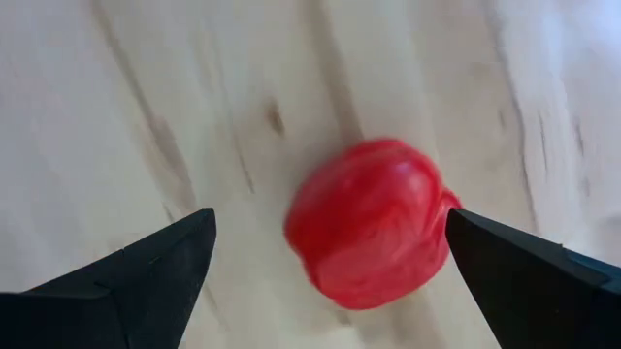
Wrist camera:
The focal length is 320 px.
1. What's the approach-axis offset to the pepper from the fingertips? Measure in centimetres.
4.3 centimeters
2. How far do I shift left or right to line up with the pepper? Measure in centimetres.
2.1 centimeters to the right
